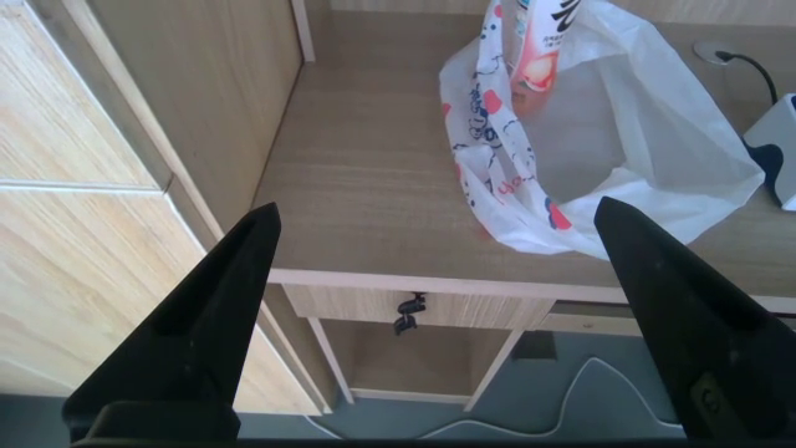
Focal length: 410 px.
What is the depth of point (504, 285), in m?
0.370
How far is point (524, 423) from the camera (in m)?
0.947
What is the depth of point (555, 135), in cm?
46.5
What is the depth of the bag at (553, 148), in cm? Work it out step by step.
Actual size ≈ 26.3 cm
Endpoints: (470, 207), (681, 58)
Size in the image = √((681 − 470)² + (207 − 58)²) = 258 px
Distance from the camera = focal length × actual size / size in the image = 410 × 26.3 / 258 = 41.8 cm
